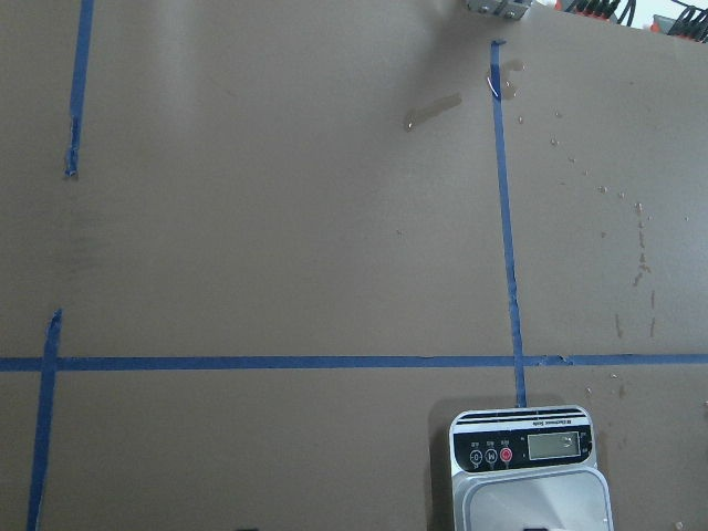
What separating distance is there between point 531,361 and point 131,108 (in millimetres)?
430

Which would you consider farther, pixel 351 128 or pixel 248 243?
pixel 351 128

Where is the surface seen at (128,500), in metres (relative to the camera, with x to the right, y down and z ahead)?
(-0.166, 0.171, 0.378)

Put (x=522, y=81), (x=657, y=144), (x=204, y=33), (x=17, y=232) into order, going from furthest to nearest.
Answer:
(x=657, y=144)
(x=522, y=81)
(x=204, y=33)
(x=17, y=232)

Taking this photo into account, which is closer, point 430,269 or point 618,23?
point 430,269

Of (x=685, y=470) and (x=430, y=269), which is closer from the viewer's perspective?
(x=430, y=269)

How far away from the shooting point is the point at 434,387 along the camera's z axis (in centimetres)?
46.5

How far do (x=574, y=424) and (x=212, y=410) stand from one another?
1.066 feet

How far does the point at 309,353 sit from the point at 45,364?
0.652 ft

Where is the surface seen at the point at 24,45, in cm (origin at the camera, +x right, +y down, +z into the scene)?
(-27.0, -18.3, 41.9)

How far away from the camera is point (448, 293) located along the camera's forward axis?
1.599 ft

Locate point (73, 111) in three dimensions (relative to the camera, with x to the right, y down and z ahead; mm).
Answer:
(-230, -129, 421)

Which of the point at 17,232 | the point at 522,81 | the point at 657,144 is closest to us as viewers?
the point at 17,232

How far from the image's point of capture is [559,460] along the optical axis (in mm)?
464

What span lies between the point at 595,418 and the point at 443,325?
7.27 inches

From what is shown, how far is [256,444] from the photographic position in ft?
1.35

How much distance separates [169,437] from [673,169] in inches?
23.94

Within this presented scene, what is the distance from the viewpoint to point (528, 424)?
1.517 feet

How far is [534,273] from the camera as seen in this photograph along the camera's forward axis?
51.9 centimetres

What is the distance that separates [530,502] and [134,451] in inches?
12.70

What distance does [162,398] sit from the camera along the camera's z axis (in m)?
0.40

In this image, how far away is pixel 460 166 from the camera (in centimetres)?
51.8

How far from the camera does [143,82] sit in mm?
442
